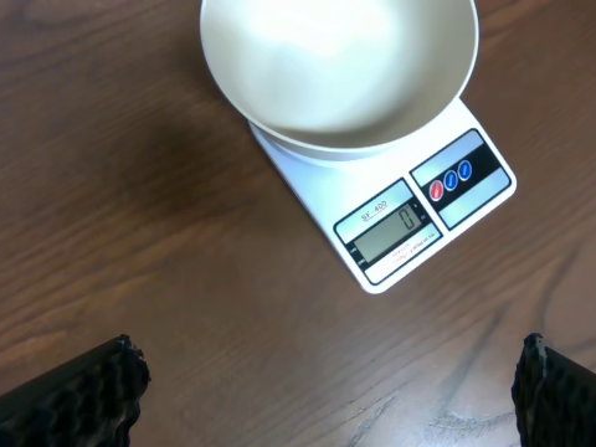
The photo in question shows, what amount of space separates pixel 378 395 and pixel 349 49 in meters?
0.261

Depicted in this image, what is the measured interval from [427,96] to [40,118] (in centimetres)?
30.6

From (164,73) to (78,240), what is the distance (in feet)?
0.496

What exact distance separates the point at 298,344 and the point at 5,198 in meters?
0.254

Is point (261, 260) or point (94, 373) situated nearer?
point (94, 373)

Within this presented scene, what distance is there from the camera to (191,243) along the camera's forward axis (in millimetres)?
320

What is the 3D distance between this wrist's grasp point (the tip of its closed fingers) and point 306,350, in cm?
21.5

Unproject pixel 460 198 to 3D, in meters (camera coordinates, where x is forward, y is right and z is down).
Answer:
(0.304, 0.127, -0.020)

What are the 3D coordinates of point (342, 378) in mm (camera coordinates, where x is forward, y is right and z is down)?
(297, 33, 115)

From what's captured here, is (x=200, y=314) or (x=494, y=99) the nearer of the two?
(x=200, y=314)

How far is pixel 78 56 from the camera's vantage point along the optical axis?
0.354 m

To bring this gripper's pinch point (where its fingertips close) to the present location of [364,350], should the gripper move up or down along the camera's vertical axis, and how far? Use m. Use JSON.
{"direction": "down", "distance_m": 0.062}

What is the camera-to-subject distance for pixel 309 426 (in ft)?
0.955

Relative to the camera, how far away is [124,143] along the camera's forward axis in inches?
13.28

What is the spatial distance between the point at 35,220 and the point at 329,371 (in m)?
0.253

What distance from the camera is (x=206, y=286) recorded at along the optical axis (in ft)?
1.027

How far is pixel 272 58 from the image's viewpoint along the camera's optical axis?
0.299m

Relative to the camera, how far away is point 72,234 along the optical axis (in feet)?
1.064

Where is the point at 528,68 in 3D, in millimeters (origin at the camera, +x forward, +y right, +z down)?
(341, 205, -138)

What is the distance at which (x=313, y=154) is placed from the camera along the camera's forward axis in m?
0.241

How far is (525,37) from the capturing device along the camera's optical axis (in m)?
0.347

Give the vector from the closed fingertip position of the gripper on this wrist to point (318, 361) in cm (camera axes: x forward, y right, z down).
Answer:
(20.5, 0.8, 6.9)

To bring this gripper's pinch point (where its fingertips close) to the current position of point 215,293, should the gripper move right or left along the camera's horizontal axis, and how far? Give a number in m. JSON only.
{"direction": "left", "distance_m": 0.069}

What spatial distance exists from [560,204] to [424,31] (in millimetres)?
180

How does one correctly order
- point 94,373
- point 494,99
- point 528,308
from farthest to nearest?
point 494,99 > point 528,308 > point 94,373

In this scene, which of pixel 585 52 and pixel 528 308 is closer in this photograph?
pixel 528 308

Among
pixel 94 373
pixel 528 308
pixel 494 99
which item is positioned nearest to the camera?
pixel 94 373
